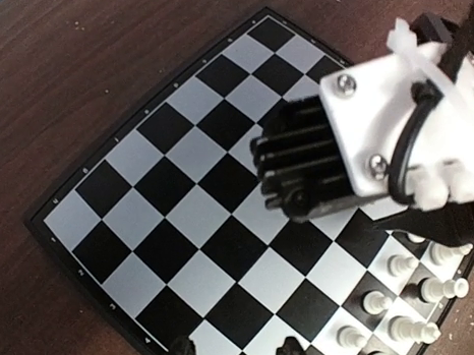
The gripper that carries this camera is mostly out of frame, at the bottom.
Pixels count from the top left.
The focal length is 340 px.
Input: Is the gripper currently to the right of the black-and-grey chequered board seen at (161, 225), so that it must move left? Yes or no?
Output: Yes
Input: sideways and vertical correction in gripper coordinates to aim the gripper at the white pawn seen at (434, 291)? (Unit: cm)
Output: The gripper should go 13.9 cm right and 7.1 cm down.
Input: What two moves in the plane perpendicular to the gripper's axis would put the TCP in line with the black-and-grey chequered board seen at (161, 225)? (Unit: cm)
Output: Go 5.1 cm left and 3.6 cm down.
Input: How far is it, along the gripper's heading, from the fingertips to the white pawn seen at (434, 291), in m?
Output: 0.089 m more.
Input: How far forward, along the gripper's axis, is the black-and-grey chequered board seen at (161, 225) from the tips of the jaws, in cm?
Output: Around 12.6 cm forward.
